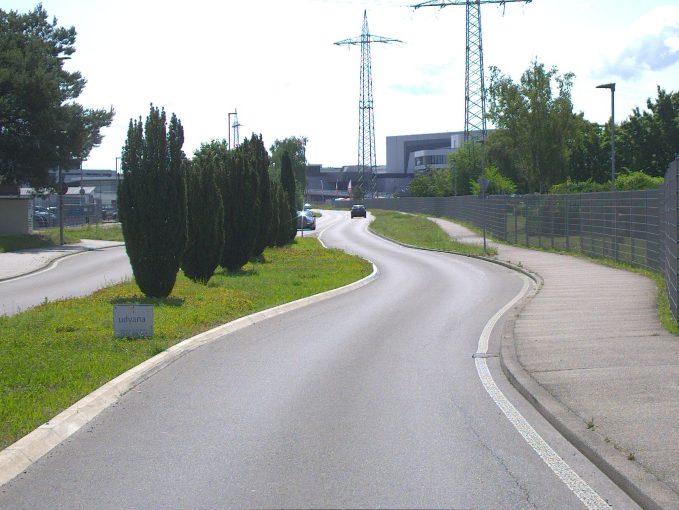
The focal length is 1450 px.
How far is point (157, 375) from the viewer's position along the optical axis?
563 inches

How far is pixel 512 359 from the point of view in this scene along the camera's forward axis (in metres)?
15.4

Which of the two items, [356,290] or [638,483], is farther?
[356,290]

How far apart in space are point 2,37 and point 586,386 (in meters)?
53.9

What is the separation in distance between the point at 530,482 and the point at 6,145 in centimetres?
5378

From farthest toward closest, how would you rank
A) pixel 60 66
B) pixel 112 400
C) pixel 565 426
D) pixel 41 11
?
pixel 41 11 → pixel 60 66 → pixel 112 400 → pixel 565 426

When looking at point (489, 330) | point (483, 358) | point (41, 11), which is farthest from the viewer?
point (41, 11)

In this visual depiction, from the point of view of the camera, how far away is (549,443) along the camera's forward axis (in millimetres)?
9958

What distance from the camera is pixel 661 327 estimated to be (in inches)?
703

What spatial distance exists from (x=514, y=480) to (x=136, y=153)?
1747cm

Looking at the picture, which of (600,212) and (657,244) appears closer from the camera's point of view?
(657,244)

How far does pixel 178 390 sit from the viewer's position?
43.2 ft

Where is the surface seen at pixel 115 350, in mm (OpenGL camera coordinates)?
(-2492, -1059, -16225)

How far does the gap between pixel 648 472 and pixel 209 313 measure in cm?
1319

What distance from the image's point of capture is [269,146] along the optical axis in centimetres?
4563

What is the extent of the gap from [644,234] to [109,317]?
67.8 feet

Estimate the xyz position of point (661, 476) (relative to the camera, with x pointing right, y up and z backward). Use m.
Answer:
(1.78, -1.22, -8.04)

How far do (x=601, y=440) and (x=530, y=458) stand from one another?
0.53 metres

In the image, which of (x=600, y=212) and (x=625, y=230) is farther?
(x=600, y=212)

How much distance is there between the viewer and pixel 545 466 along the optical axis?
8940 millimetres

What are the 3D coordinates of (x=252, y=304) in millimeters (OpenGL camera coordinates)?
(-1418, -796, -23770)

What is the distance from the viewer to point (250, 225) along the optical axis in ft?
126

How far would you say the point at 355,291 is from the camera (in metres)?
29.5
